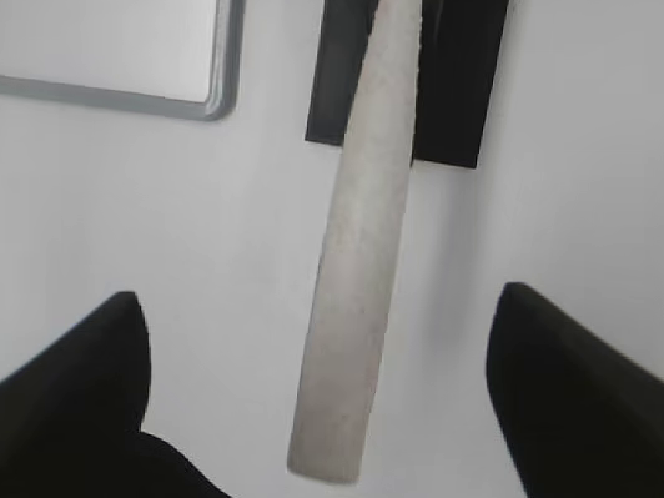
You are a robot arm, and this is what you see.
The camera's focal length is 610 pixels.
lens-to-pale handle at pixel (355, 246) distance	15 centimeters
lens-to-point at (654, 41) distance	26 centimeters
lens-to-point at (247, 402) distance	32 centimeters
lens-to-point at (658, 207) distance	27 centimeters
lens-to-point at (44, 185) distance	31 centimeters
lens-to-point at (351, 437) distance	15 centimeters
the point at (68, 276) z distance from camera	32 centimeters
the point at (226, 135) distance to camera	29 centimeters
